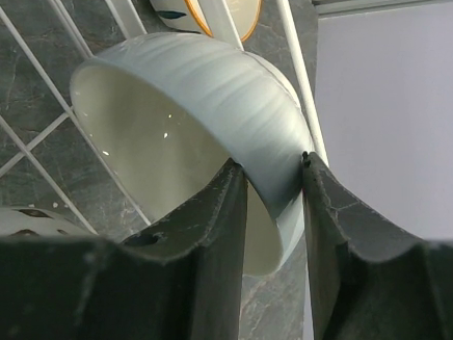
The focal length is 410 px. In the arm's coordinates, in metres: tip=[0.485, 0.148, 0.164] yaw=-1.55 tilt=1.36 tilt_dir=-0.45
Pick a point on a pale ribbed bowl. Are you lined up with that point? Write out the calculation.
Pale ribbed bowl: at (168, 123)
Going straight down, the gripper lands at: (24, 171)
Offset right in the image ≈ 0.023 m
Offset up in the image ≈ 0.024 m
Image right, in the arm's axes = (cos(yaw), sin(yaw)) = (cos(-1.55), sin(-1.55)) = (0.021, -1.000)
Image up, in the arm's axes = (-sin(yaw), cos(yaw)) = (1.000, 0.021)
Move = offset right · image right + offset up · image up = 0.023 · (0.021, -1.000) + 0.024 · (1.000, 0.021) = (0.024, -0.022) m
Goal = tip + move = (0.485, 0.148) + (0.024, -0.022) = (0.509, 0.126) m
Distance to move = √(0.024² + (-0.022)²) = 0.033 m
Lined up (within 0.02 m)? 0.033 ≥ 0.02, so no
